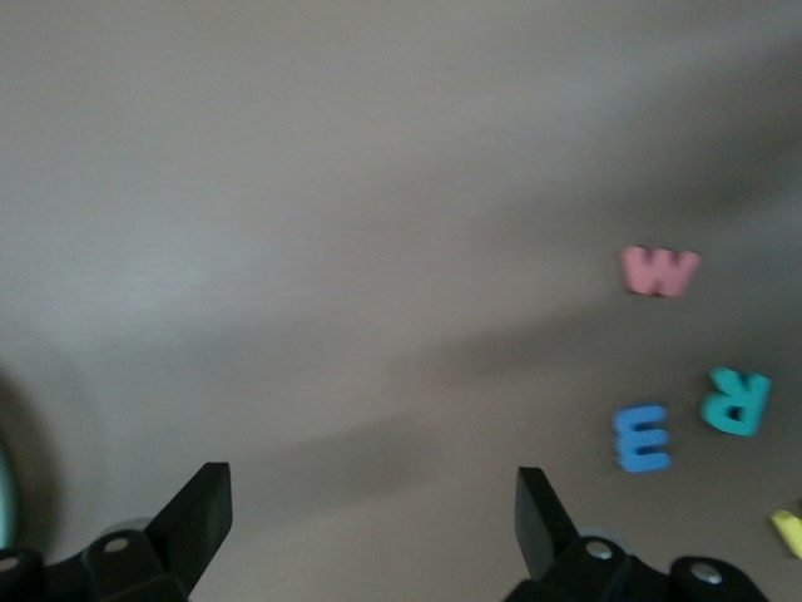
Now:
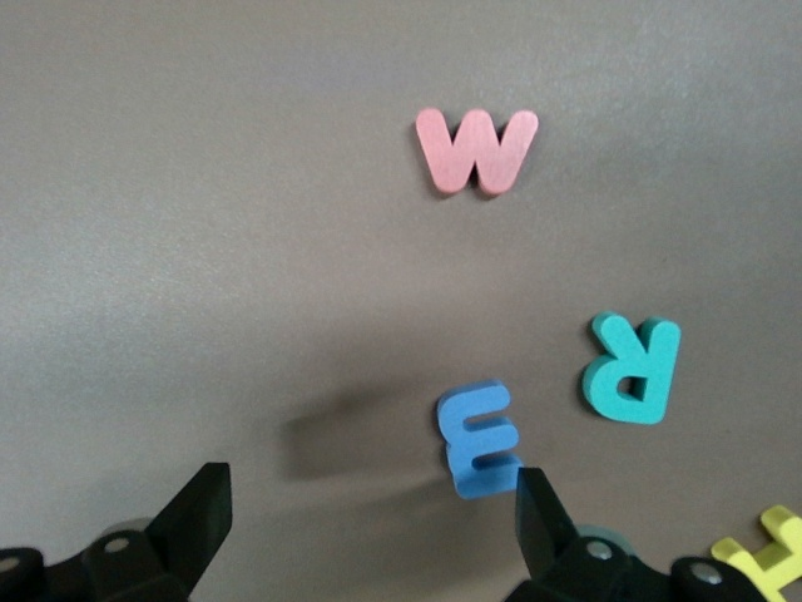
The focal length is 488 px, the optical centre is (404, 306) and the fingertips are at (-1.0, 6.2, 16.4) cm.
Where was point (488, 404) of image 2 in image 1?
[649, 416]
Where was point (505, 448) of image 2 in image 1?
[657, 443]
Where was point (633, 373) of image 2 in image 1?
[736, 404]
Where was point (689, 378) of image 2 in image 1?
[772, 410]
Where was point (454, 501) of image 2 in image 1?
[623, 472]
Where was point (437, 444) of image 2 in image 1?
[614, 437]
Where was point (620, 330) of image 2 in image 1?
[729, 378]
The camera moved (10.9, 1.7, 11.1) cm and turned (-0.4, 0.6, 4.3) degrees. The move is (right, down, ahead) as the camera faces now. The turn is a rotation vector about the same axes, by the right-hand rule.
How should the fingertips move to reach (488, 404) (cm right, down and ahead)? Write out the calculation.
Match in image 1: (649, 416)
Lens distortion: small
Without the rotation = (649, 416) rotated by (0.4, -0.6, -4.3) degrees = (650, 394)
Disparity in x = 650 − 488 = 162 px
Pixels from centre = 650 − 404 = 246 px
Depth = (focal length × move right − pixels from centre × move ahead) ÷ disparity = (488 × 10.9 − 246 × 11.1) ÷ 162 = (5319.2 − 2730.6) ÷ 162 = 2588.6 ÷ 162 = 16.0 cm
Right of the camera = (x − centre x) × depth ÷ focal length = (488 − 404) × 16.0 ÷ 488 = 2.8 cm
Down from the camera = (y − centre y) × depth ÷ focal length = (404 − 306) × 16.0 ÷ 488 = 3.2 cm
Offset = (right, down, depth) − fingertips = (2.8, 3.2, 16.0) − (-1.0, 6.2, 16.4) = (3.8, -3.0, -0.4) cm
Between the fingers? no
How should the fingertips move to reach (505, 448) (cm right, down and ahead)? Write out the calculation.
Match in image 1: (657, 443)
Lens distortion: small
Without the rotation = (657, 443) rotated by (0.4, -0.6, -4.3) degrees = (659, 420)
Disparity in x = 659 − 505 = 154 px
Pixels from centre = 659 − 404 = 255 px
Depth = (focal length × move right − pixels from centre × move ahead) ÷ disparity = (488 × 10.9 − 255 × 11.1) ÷ 154 = (5319.2 − 2830.5) ÷ 154 = 2488.7 ÷ 154 = 16.2 cm
Right of the camera = (x − centre x) × depth ÷ focal length = (505 − 404) × 16.2 ÷ 488 = 3.4 cm
Down from the camera = (y − centre y) × depth ÷ focal length = (448 − 306) × 16.2 ÷ 488 = 4.7 cm
Offset = (right, down, depth) − fingertips = (3.4, 4.7, 16.2) − (-1.0, 6.2, 16.4) = (4.4, -1.5, -0.2) cm
Between the fingers? maybe
